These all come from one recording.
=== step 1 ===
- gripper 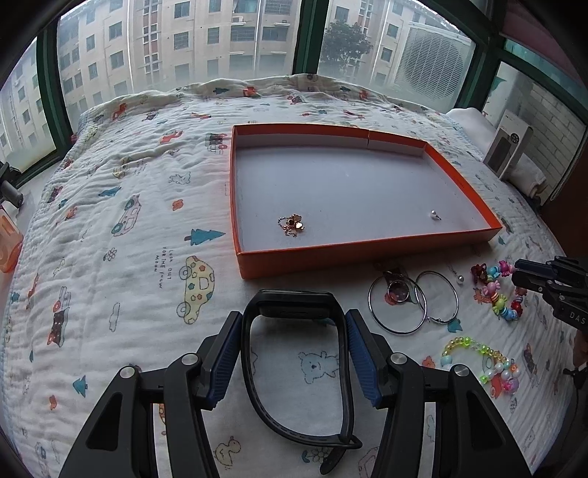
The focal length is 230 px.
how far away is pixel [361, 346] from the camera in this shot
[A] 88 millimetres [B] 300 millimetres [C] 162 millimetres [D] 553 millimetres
A
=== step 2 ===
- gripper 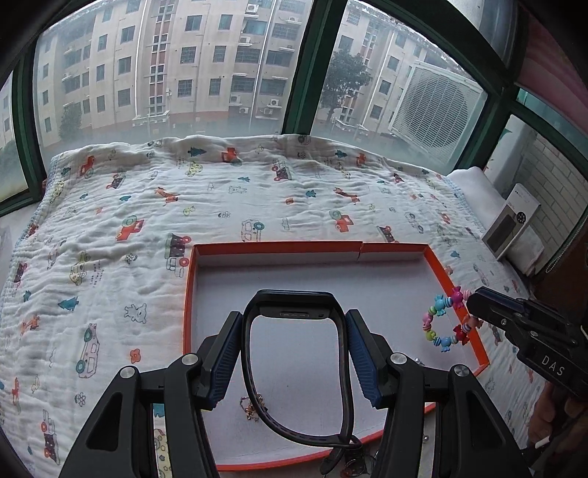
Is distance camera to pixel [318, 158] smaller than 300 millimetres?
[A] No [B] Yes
A
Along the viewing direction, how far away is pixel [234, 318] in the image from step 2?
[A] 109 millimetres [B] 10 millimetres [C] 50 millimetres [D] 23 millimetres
A
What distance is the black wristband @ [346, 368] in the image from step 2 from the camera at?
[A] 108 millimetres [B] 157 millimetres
A
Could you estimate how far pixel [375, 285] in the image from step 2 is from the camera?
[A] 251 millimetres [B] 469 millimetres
A
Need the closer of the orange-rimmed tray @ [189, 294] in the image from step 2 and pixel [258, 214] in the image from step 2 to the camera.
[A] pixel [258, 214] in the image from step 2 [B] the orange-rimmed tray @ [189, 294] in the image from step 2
B
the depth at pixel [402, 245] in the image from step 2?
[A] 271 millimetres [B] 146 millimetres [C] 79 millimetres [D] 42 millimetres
A
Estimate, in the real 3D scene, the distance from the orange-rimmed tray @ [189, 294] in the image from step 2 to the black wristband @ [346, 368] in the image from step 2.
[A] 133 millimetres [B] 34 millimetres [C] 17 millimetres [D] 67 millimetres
A
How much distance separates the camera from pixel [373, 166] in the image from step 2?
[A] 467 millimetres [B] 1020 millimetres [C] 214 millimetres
A
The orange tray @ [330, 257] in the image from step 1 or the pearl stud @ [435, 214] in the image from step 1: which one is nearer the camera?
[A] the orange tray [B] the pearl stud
A
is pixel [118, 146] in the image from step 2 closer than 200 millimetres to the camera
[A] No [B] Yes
A
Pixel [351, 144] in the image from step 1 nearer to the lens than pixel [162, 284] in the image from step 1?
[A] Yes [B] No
B
